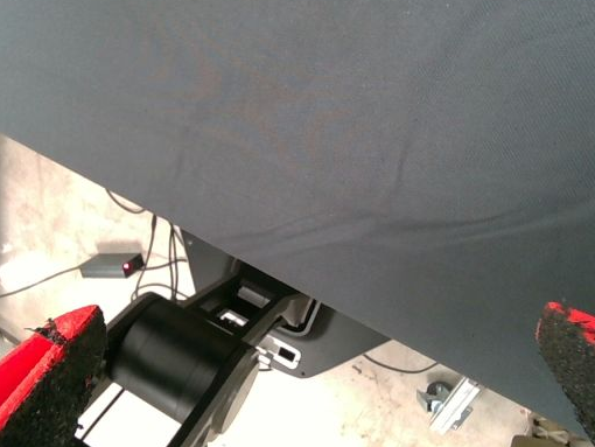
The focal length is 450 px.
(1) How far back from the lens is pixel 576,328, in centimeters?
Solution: About 8.5 cm.
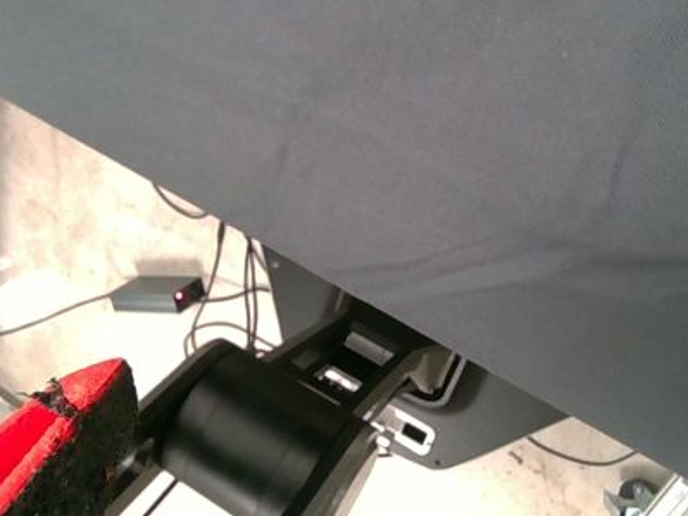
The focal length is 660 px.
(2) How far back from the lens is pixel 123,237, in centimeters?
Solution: About 167.0 cm.
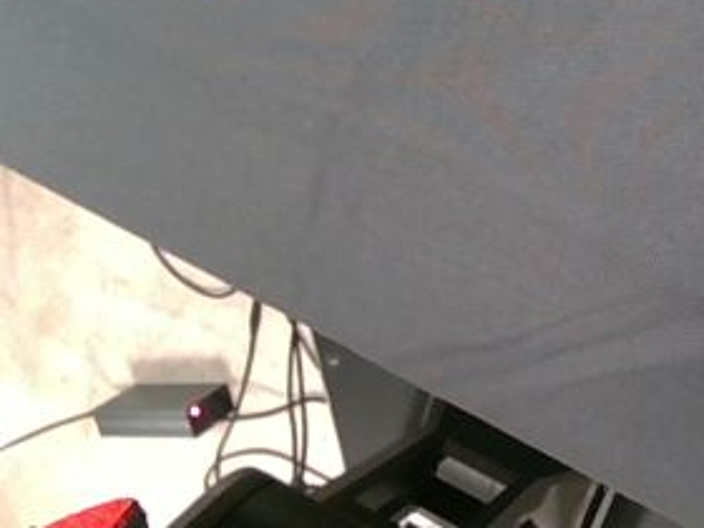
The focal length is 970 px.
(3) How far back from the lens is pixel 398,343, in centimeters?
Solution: About 27.6 cm.
